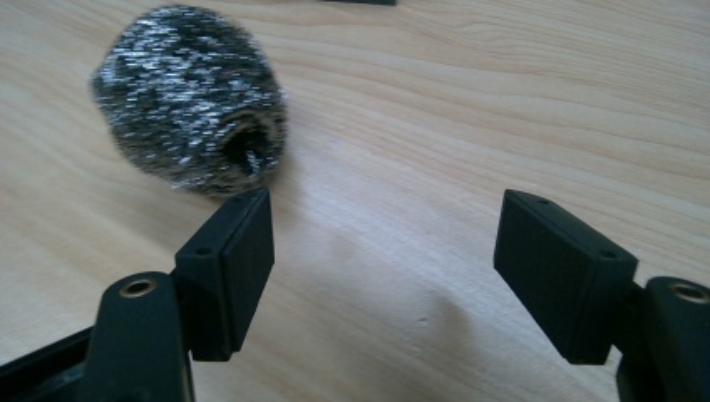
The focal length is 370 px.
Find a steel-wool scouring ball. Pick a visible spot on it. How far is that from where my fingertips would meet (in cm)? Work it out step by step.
Where the fingertips would meet: at (383, 222), depth ≈ 11.2 cm
Steel-wool scouring ball: at (191, 97), depth ≈ 10.4 cm
Forward = object depth − fingertip depth = 10.4 − 11.2 = -0.8 cm
Right of the fingertips ≈ -5.5 cm
Down from the fingertips ≈ -3.6 cm
Total distance = √(forward² + right² + down²) = √((-0.8)² + (-5.5)² + (-3.6)²) = 6.6 cm
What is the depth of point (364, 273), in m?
0.125
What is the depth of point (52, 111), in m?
0.163
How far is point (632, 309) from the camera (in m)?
0.062
